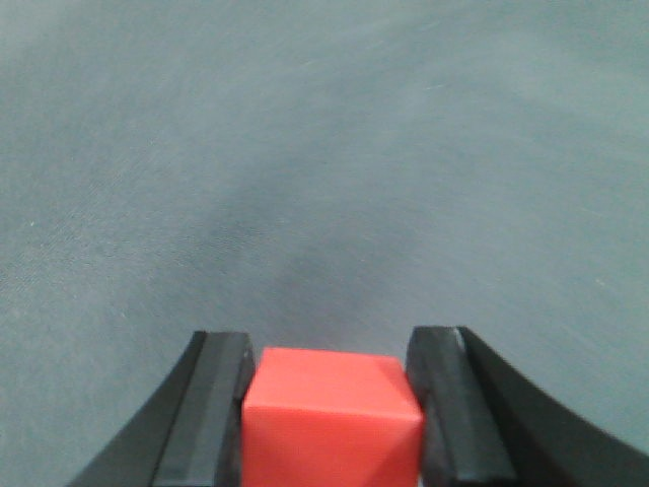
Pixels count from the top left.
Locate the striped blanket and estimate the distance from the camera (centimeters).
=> No striped blanket in this image.
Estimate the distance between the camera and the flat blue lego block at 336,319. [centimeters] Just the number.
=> Flat blue lego block not visible.
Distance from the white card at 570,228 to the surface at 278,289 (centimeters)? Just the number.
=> Not found.
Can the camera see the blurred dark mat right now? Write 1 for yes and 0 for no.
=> 1
